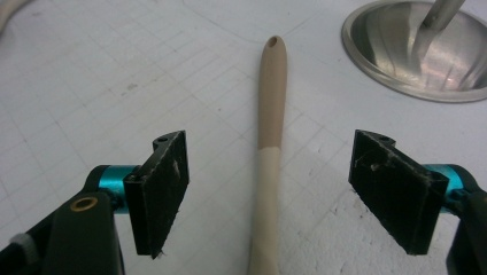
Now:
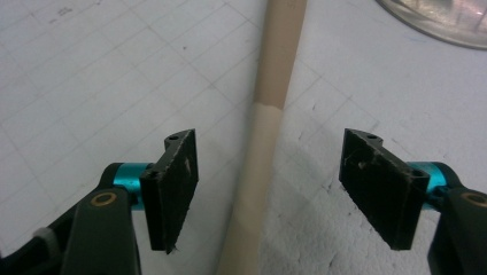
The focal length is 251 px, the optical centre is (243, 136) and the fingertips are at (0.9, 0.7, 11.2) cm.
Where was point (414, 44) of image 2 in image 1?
[392, 100]
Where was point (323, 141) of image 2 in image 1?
[328, 175]
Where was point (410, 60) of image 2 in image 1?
[392, 113]
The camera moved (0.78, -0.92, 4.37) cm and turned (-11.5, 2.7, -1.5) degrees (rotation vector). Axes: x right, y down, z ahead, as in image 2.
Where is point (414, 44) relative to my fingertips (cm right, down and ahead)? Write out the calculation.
Match in image 1: (392, 100)
Lens distortion: small
Corrected for the turn = (392, 100) rotated by (11.5, -2.7, 1.5) degrees = (385, 52)
Shift in x = 385 − 414 = -29 px
Pixels from centre = 385 − 243 = 142 px
Depth = (focal length × move right − pixels from centre × move ahead) ÷ shift = (251 × 0.78 − 142 × 4.37) ÷ (-29) = (195.78 − 620.54) ÷ (-29) = -424.76 ÷ (-29) = 14.6 cm
Right of the camera = (x − centre x) × depth ÷ focal length = (414 − 243) × 14.6 ÷ 251 = 9.9 cm
Down from the camera = (y − centre y) × depth ÷ focal length = (44 − 136) × 14.6 ÷ 251 = -5.4 cm
Offset = (right, down, depth) − fingertips = (9.9, -5.4, 14.6) − (0.9, 0.7, 11.2) = (9.0, -6.1, 3.4) cm
Between the fingers? no
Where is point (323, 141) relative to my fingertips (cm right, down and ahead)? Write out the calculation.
Match in image 1: (328, 175)
Lens distortion: small
Corrected for the turn = (328, 175) rotated by (11.5, -2.7, 1.5) degrees = (314, 126)
Shift in y = 126 − 141 = -15 px
Pixels from centre = 126 − 136 = -10 px
Depth = (focal length × move down − pixels from centre × move ahead) ÷ shift = (251 × (-0.92) − (-10) × 4.37) ÷ (-15) = (-230.92 − (-43.7)) ÷ (-15) = -187.22 ÷ (-15) = 12.5 cm
Right of the camera = (x − centre x) × depth ÷ focal length = (323 − 243) × 12.5 ÷ 251 = 4.0 cm
Down from the camera = (y − centre y) × depth ÷ focal length = (141 − 136) × 12.5 ÷ 251 = 0.2 cm
Offset = (right, down, depth) − fingertips = (4.0, 0.2, 12.5) − (0.9, 0.7, 11.2) = (3.1, -0.5, 1.3) cm
Between the fingers? maybe
